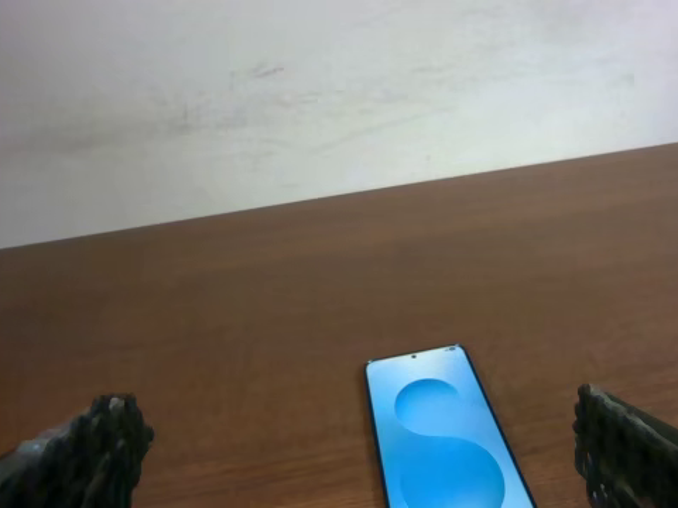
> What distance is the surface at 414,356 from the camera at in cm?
33.0 cm
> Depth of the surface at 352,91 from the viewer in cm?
55.7 cm
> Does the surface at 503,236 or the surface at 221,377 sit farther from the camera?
the surface at 503,236
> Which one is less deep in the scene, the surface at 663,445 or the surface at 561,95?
the surface at 663,445
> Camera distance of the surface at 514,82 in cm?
55.8 cm
